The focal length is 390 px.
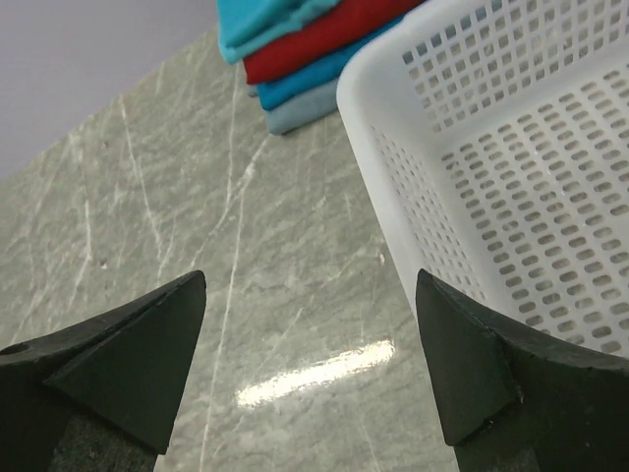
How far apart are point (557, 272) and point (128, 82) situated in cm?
62.6

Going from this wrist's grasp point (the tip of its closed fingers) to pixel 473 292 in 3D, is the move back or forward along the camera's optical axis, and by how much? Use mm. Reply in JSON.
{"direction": "forward", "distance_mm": 92}

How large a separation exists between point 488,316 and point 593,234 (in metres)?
0.21

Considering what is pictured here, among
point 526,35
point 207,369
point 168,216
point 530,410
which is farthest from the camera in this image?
point 168,216

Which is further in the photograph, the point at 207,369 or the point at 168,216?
the point at 168,216

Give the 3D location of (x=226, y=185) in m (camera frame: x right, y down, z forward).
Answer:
(-0.107, -0.054, 0.433)

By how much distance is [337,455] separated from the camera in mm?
289

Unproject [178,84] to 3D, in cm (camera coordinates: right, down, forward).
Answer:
(-20.2, -21.1, 54.0)

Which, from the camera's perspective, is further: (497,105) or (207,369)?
(207,369)

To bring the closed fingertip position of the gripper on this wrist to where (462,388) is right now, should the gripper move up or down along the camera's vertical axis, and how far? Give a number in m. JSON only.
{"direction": "down", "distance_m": 0.021}

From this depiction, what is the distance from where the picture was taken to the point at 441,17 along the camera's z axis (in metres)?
0.25

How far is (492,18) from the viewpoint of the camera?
25.0 cm

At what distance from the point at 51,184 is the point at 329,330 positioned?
1.815 ft

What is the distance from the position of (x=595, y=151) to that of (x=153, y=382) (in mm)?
306

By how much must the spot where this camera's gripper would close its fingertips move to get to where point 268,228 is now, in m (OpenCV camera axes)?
(-0.048, -0.024, 0.237)

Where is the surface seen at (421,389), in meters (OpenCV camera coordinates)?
(0.071, 0.112, 0.277)

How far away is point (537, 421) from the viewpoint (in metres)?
0.06

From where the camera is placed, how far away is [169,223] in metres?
0.46

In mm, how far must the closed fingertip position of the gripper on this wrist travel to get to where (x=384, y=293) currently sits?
175

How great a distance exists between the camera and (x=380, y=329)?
30.4 cm

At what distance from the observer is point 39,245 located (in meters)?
0.57

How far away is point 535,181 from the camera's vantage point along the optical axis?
11.07 inches

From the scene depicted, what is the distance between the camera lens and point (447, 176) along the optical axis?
31.2 cm

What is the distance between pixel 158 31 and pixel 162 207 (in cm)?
26.5

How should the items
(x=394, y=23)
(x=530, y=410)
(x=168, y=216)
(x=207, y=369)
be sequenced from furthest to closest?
(x=168, y=216), (x=207, y=369), (x=394, y=23), (x=530, y=410)

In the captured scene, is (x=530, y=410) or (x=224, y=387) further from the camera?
(x=224, y=387)

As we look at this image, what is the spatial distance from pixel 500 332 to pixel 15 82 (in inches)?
28.17
